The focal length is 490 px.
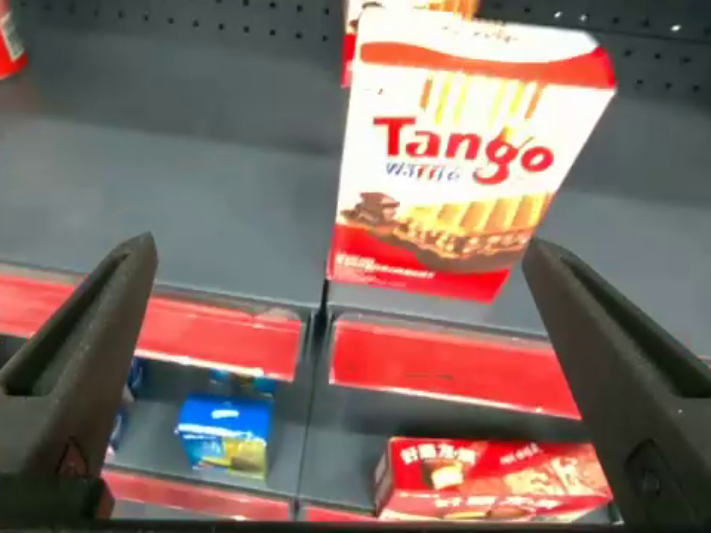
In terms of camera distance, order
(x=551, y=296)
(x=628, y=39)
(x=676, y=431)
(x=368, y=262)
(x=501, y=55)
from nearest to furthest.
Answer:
(x=676, y=431) < (x=551, y=296) < (x=501, y=55) < (x=368, y=262) < (x=628, y=39)

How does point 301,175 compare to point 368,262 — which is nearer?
point 368,262

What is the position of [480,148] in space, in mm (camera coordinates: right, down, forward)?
(50, -47, 200)

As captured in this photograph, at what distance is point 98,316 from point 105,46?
402 millimetres

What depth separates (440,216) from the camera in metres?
0.228

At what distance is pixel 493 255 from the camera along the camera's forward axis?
9.69 inches

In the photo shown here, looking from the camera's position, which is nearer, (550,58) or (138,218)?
(550,58)

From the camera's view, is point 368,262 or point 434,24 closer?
point 434,24

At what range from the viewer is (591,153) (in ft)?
1.242

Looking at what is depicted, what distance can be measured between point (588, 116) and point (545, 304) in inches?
4.05

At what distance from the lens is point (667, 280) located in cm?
30.4

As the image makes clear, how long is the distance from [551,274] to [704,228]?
28.9 cm

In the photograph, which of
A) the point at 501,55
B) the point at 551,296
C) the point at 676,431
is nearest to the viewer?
the point at 676,431

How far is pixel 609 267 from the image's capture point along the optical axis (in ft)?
1.001

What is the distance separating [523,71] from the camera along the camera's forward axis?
7.19 inches

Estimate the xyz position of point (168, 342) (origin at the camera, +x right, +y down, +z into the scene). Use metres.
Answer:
(-0.107, 0.043, 0.265)

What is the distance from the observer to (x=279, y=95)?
384mm

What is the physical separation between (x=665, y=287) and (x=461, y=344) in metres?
0.134

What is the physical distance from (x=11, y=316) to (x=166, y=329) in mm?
92

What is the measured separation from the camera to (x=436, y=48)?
18.7cm

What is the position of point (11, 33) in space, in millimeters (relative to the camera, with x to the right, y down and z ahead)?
(-274, -186, 356)

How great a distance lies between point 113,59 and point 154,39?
4.5cm

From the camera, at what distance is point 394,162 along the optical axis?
207 mm
